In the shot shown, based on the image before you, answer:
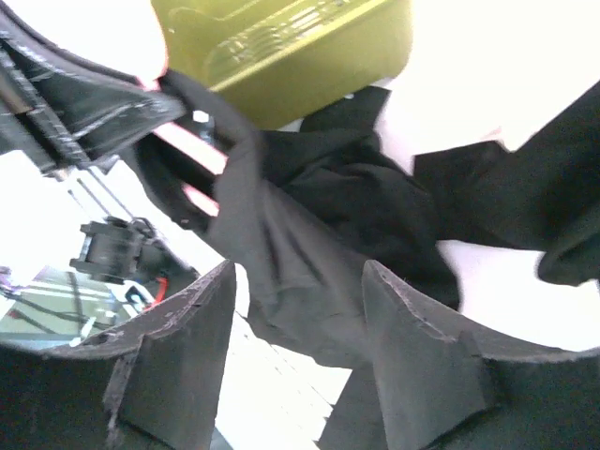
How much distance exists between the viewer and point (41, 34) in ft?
0.74

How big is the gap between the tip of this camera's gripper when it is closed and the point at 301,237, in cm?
10.9

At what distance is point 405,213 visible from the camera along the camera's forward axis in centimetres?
46.4

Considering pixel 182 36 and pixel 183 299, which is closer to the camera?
pixel 183 299

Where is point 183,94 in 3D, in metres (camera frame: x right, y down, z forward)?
(-0.088, -0.096, 0.267)

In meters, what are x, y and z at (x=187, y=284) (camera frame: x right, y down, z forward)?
(-0.181, 0.094, 0.575)

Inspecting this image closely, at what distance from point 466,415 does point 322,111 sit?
554 mm

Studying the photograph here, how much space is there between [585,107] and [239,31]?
1.980 feet

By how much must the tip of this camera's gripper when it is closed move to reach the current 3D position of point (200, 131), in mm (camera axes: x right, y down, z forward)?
(-76, -87, 126)

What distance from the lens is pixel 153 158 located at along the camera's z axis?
338 millimetres

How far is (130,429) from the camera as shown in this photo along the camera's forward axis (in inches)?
2.47

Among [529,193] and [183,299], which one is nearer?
[183,299]

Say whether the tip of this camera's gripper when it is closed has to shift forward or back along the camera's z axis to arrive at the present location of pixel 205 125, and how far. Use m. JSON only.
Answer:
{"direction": "forward", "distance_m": 0.121}

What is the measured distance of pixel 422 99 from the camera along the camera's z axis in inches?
21.19

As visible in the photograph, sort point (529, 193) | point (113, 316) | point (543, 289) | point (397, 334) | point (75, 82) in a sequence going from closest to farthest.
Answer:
point (397, 334), point (75, 82), point (529, 193), point (543, 289), point (113, 316)

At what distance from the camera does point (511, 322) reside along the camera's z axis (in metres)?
0.42

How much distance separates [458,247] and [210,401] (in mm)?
418

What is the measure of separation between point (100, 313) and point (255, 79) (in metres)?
0.47

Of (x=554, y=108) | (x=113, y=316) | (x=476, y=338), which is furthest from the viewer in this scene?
(x=113, y=316)

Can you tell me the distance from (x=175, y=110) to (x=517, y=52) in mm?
488

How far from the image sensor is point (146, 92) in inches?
9.92

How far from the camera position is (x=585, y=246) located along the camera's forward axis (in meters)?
0.26

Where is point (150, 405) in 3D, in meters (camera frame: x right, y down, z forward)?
(-0.027, 0.032, 0.065)

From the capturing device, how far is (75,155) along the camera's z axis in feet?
0.78

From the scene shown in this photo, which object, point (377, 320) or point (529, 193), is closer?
point (377, 320)

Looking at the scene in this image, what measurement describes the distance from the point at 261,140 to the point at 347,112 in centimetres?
34.4

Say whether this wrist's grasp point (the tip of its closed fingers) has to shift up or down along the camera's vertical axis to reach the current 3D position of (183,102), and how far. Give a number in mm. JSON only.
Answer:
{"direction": "up", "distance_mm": 107}
